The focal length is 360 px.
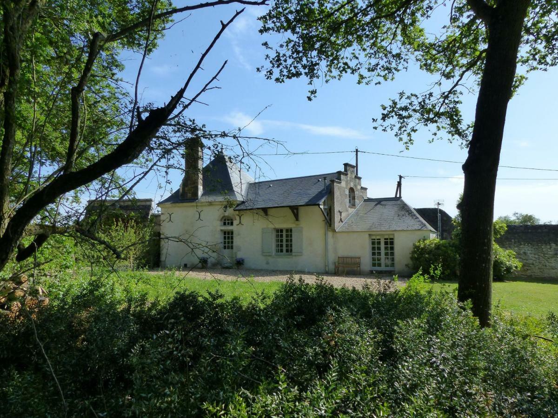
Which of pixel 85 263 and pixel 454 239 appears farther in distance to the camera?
pixel 454 239

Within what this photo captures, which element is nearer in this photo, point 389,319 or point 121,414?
point 121,414

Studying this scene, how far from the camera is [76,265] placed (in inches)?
288

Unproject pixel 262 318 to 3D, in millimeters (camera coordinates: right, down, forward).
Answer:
(-145, 941, 3105)

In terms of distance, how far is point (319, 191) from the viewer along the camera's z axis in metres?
17.5

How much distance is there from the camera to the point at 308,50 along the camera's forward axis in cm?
704

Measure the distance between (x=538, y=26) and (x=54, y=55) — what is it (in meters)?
8.72

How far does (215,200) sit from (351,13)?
503 inches

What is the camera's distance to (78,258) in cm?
561

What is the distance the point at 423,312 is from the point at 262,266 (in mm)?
15319

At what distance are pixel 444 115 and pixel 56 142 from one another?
7086 mm

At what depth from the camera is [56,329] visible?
2.82 m

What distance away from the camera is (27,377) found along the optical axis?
7.09 feet

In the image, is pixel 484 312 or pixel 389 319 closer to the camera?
pixel 389 319

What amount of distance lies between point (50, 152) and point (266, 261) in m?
15.1

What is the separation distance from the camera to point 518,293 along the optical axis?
10797 mm

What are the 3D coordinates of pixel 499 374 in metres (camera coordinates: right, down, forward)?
(1.49, 1.12, 2.44)

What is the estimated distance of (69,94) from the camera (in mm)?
4027

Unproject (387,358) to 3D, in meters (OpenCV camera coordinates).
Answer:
(0.79, 1.10, 2.66)

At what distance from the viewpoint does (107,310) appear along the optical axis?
3.13 m

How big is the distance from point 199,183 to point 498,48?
4.46 meters

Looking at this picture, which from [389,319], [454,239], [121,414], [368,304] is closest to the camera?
[121,414]

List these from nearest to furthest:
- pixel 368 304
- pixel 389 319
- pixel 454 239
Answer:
1. pixel 389 319
2. pixel 368 304
3. pixel 454 239
